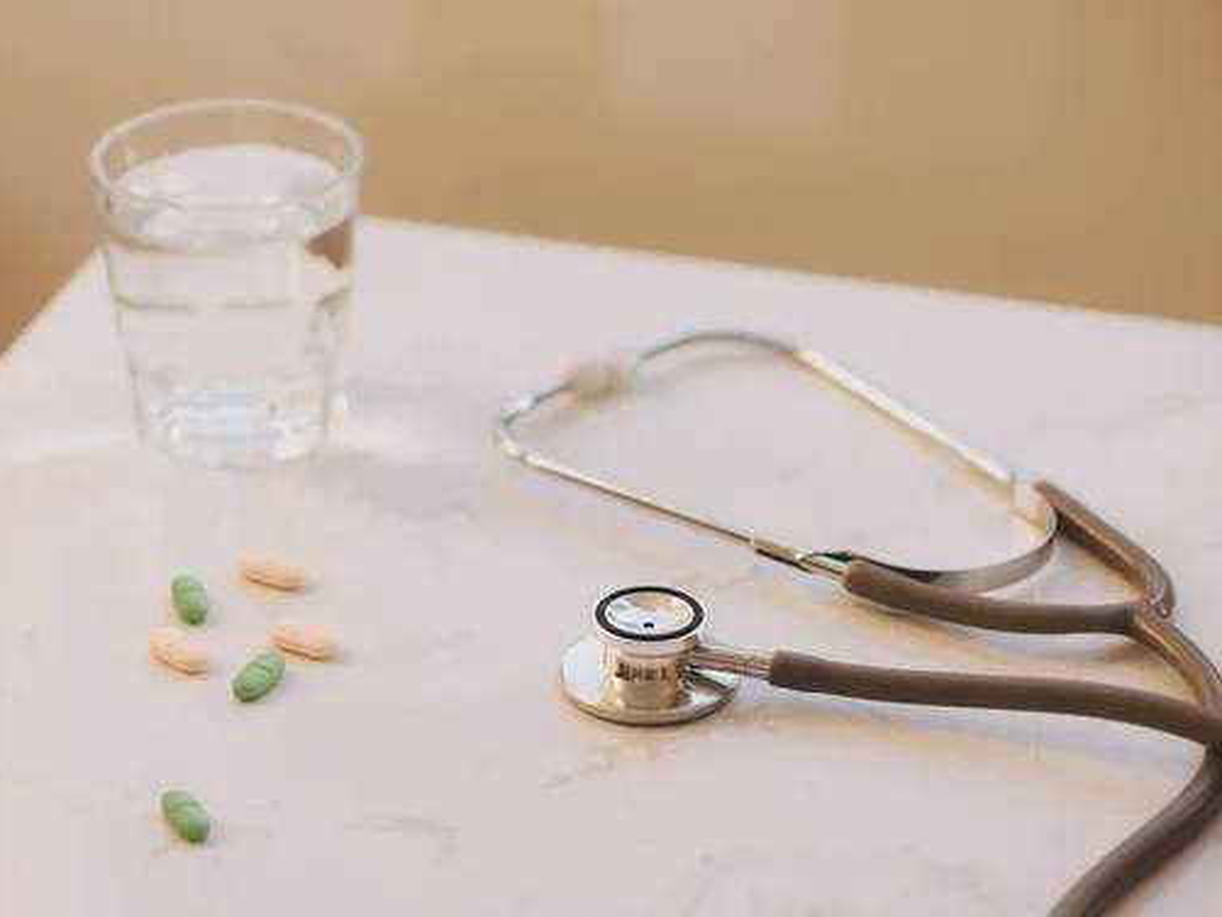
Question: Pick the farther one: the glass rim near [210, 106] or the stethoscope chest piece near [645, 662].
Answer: the glass rim

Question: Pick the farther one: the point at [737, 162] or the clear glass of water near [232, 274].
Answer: the point at [737, 162]

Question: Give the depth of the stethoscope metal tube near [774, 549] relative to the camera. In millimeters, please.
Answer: approximately 871mm

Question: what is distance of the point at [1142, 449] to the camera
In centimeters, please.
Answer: approximately 93cm

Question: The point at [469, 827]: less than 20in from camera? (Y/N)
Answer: N

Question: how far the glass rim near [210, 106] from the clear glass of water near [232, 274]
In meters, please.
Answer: approximately 0.07m

